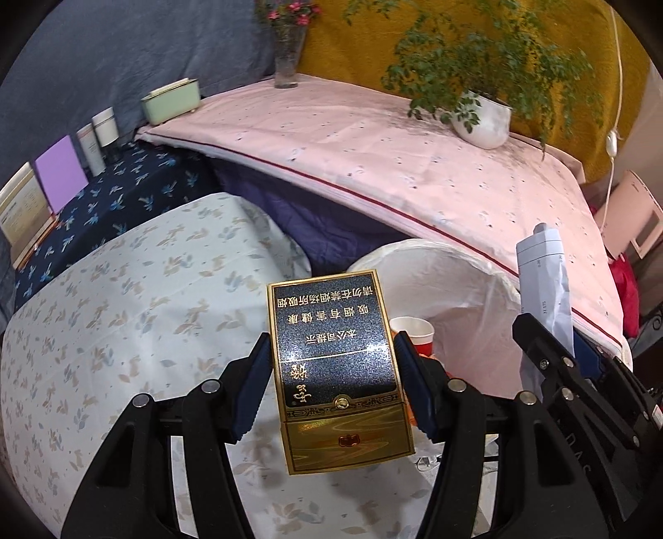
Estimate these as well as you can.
Seen from the camera, point (316, 471) lies at a depth of 8.3 cm.
Seen from the camera, point (429, 310) lies at a depth of 38.8 cm.
Point (275, 319) has a depth from the camera of 11.6 cm.
The z-distance from the camera to point (202, 272) is 28.3 cm.
The range from the camera to point (206, 71) is 68.2 cm.
From the lens, point (269, 241) is about 49.5 cm away.
Relative to the camera, point (380, 440) sits at a depth of 8.9 cm.
Going straight from point (316, 471) to point (275, 319) covers 7.3 cm.
